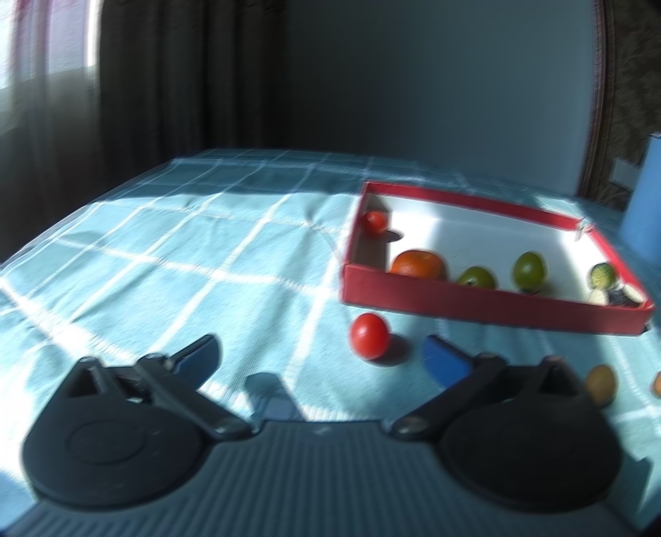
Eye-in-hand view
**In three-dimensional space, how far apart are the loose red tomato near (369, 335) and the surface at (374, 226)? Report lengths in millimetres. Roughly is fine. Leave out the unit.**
149

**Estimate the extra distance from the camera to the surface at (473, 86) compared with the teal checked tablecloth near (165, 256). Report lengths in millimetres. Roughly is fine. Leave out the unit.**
625

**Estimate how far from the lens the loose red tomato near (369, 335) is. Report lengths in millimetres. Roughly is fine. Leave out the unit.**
172

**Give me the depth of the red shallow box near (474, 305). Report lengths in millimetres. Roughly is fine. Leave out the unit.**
200

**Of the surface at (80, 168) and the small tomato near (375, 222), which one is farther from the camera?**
surface at (80, 168)

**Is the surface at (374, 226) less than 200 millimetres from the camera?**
No.

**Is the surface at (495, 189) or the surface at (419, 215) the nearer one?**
surface at (419, 215)

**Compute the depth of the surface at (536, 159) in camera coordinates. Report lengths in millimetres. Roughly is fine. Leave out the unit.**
897

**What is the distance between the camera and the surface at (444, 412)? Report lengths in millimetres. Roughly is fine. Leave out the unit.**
65

